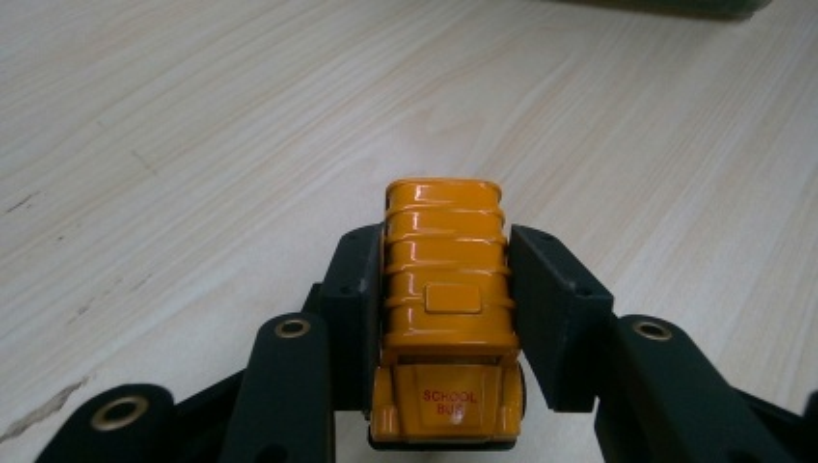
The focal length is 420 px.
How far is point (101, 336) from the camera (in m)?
0.143
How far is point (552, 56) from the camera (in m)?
0.220
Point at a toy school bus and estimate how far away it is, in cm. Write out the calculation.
Position in the image: (446, 396)
Edge pixels: (382, 311), (512, 311)
Span in pixels = 512 − 382 = 130 px
Physical span ≈ 2.6 cm
Distance from the camera = focal length × physical span / span in pixels = 420 × 2.6 / 130 = 8.4 cm
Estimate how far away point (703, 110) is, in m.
0.206
